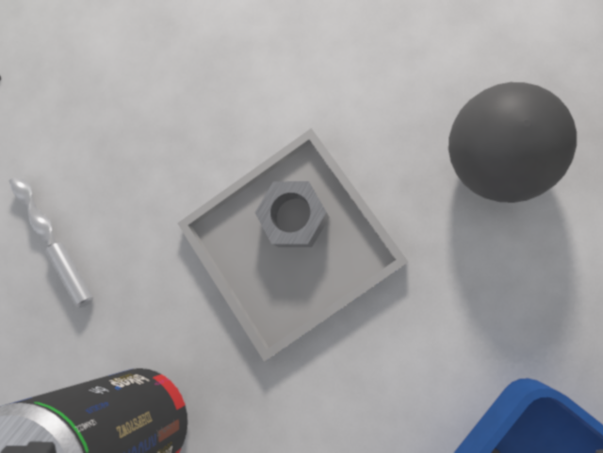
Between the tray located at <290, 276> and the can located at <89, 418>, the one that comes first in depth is the can.
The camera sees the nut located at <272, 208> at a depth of 12.4 inches.
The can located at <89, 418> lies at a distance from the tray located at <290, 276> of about 5.6 inches.
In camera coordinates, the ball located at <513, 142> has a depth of 10.0 inches.
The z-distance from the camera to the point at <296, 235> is 12.1 inches.
